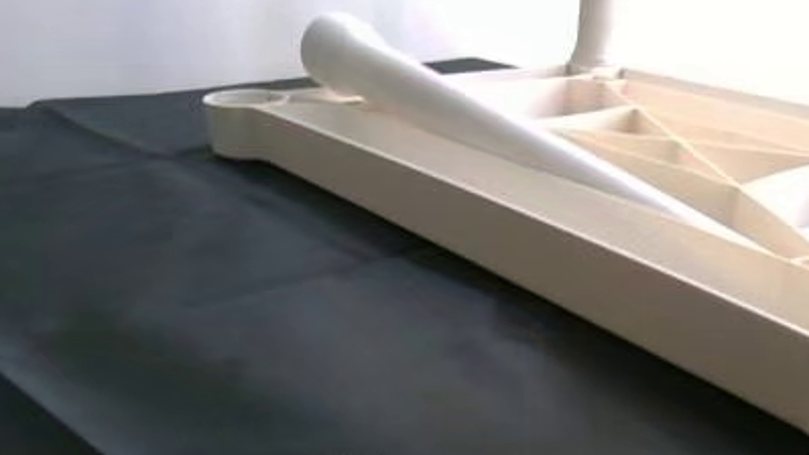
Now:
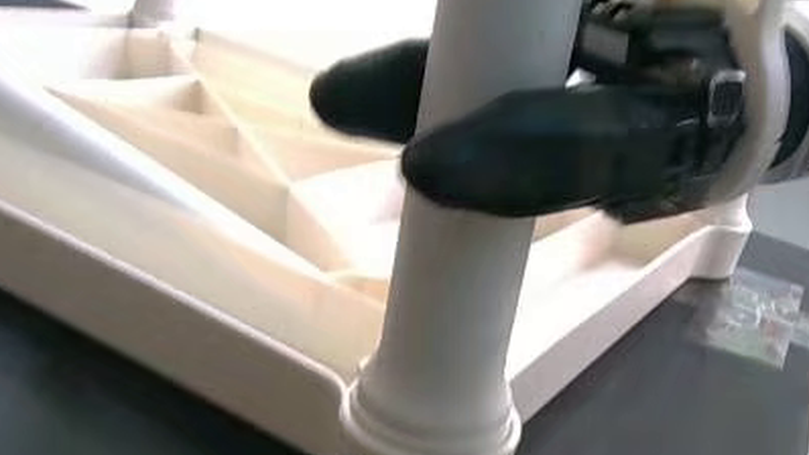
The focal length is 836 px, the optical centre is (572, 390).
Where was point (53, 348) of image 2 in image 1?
[563, 328]
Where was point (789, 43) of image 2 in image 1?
out of view
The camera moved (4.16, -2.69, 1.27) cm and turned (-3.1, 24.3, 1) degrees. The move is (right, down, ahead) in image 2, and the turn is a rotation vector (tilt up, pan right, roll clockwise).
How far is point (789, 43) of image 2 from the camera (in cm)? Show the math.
In image 1: out of view, so can't triangulate
Depth ≈ 26.0 cm
